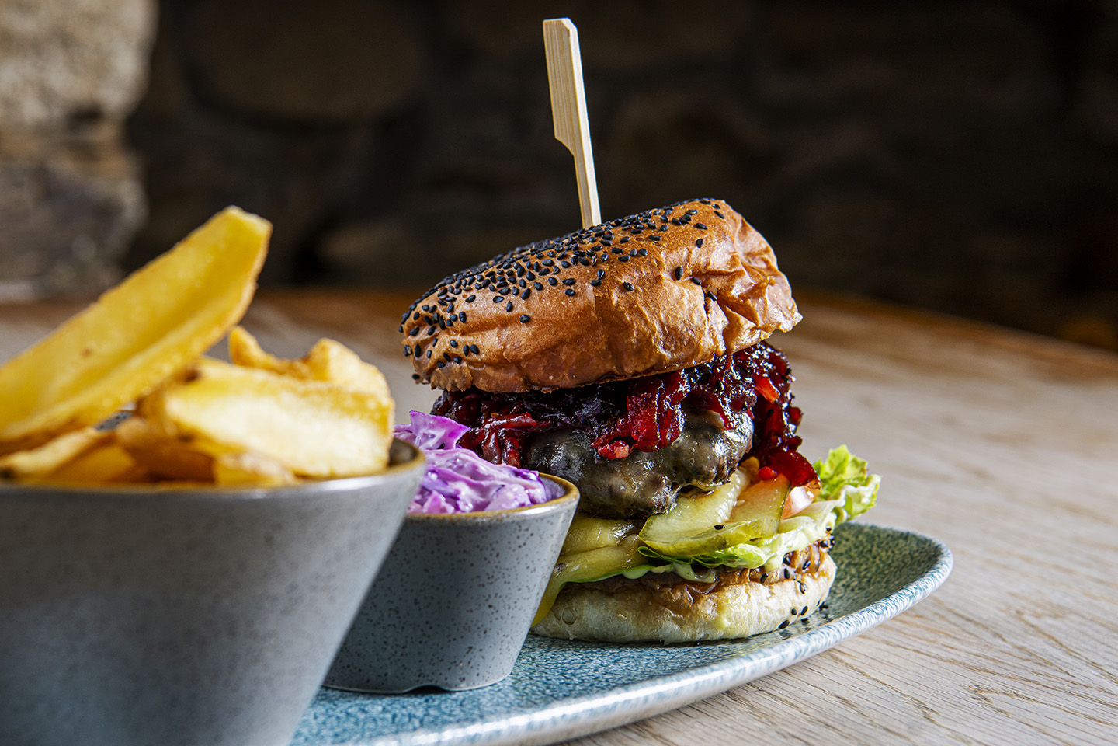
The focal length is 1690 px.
real distance the bottom bun half at (689,618) to the shredded lettuce at (803,526): 54 mm
the grey ceramic bowl at (455,598) → the beef patty at (640,468) length: 91 mm
the grey ceramic bowl at (455,598) z-depth: 413 mm
depth order the shredded lettuce at (803,526) vs point (107,507) - farther: the shredded lettuce at (803,526)
farther object (the beef patty | the thick cut chip at (276,420)): the beef patty
point (140,502)-point (640,461) closer to camera: point (140,502)
estimated depth of the bottom bun half: 465 mm
